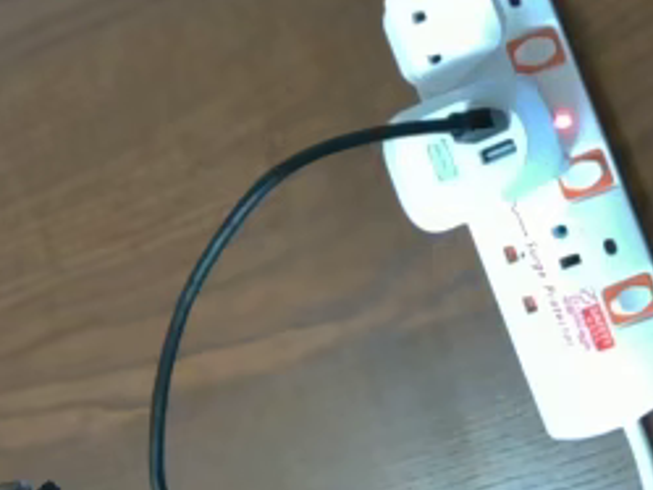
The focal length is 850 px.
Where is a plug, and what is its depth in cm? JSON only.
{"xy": [468, 169], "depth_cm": 32.8}
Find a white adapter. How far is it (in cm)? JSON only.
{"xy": [520, 182], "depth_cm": 32.6}
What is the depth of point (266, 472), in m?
0.424
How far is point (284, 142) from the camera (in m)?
0.411
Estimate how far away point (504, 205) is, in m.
0.356
